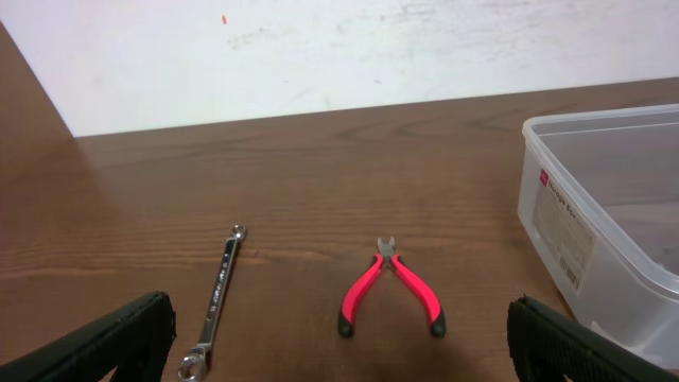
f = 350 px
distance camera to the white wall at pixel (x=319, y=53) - 55 centimetres
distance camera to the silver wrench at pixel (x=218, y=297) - 30 centimetres
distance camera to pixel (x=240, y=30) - 53 centimetres
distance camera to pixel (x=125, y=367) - 8 centimetres
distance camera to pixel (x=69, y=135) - 64 centimetres
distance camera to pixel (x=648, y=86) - 54 centimetres
